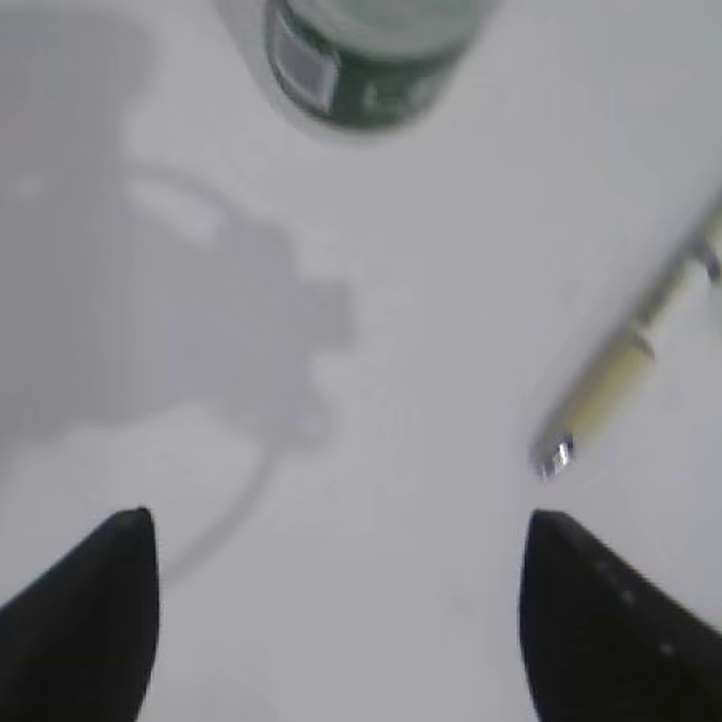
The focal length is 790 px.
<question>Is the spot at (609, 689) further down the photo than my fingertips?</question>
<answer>Yes.</answer>
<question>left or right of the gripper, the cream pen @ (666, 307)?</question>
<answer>The answer is right.</answer>
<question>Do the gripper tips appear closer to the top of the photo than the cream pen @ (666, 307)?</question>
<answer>No.</answer>
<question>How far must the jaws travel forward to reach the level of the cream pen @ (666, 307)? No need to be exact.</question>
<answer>144 millimetres forward.</answer>
